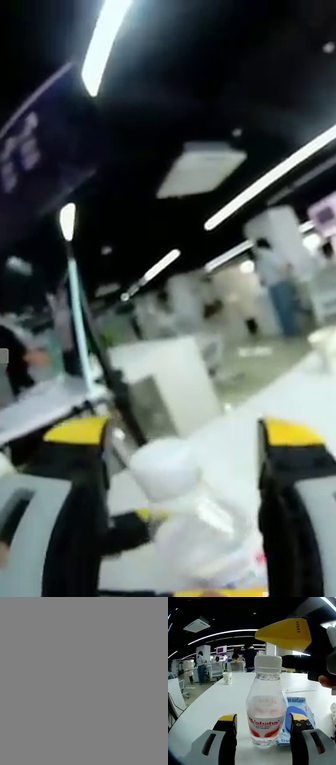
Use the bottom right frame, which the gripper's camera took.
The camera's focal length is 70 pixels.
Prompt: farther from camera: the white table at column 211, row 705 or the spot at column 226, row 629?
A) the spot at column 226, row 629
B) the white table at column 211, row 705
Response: A

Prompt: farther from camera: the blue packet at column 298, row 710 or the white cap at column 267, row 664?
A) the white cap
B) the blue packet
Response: B

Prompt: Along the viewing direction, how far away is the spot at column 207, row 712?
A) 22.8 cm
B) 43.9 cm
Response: A

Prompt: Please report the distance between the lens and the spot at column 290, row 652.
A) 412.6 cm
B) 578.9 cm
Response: A

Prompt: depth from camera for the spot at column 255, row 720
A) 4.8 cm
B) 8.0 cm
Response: B

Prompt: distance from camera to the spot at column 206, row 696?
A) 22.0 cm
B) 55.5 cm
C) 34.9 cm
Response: C

